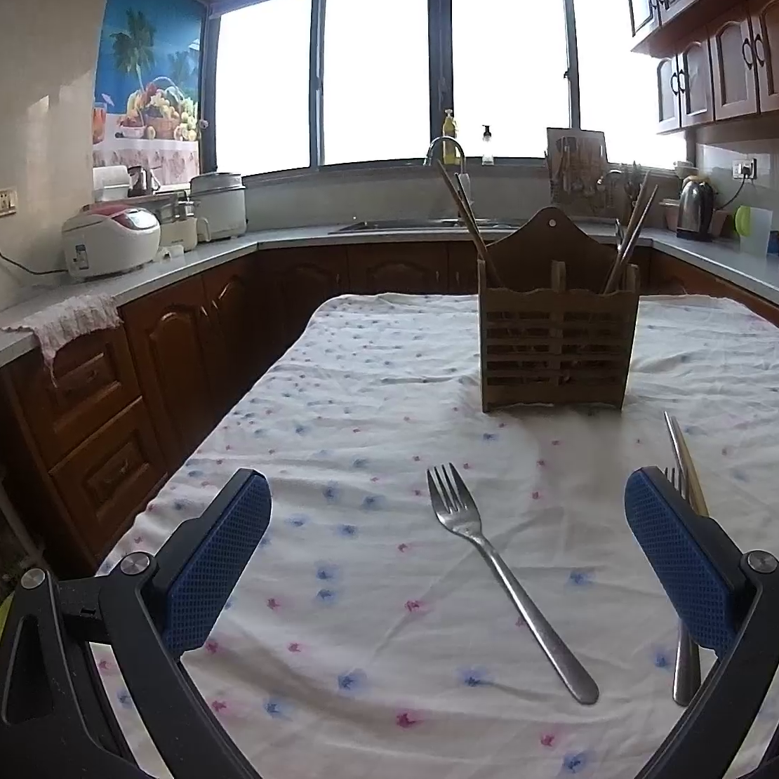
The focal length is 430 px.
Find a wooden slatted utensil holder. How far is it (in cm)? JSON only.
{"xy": [556, 340], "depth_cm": 38.1}
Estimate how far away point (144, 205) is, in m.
1.32
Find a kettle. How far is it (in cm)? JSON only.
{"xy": [696, 197], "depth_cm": 133.8}
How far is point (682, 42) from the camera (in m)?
1.28
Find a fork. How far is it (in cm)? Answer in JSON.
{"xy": [455, 508], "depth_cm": 27.6}
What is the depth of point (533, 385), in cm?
39.9
